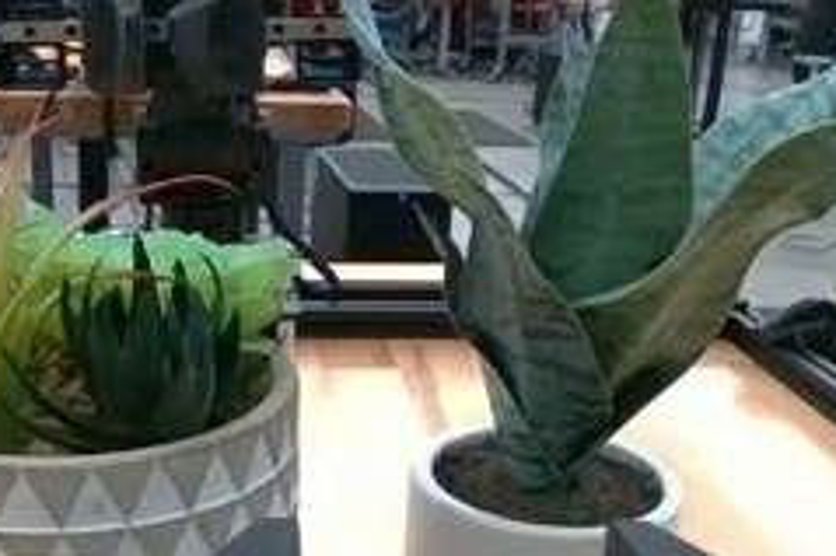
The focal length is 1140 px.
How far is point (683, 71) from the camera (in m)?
0.310
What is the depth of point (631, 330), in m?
0.353
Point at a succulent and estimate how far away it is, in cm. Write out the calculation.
Location: (152, 365)
Edge pixels: (21, 418), (226, 304)
Apparent span = sqrt((226 - 21)**2 + (418 - 304)**2) = 235 px
Physical span ~ 5.9 cm
Distance = focal length * physical span / apparent span = 1140 * 5.9 / 235 = 28.6 cm
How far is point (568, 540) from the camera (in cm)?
36.8
